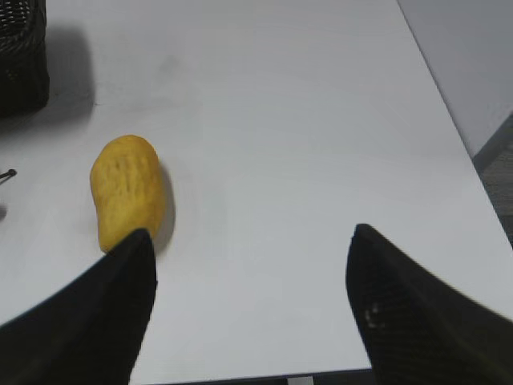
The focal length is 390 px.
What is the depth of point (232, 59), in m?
0.508
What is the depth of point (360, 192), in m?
0.395
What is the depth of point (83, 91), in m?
0.464
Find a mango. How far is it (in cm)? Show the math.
Location: (127, 192)
Edge pixels: (93, 197), (164, 186)
Size in pixels = √((164 − 93)² + (197 − 186)²) = 72 px
True size ≈ 5.9 cm
Distance = focal length × true size / size in pixels = 390 × 5.9 / 72 = 32.0 cm
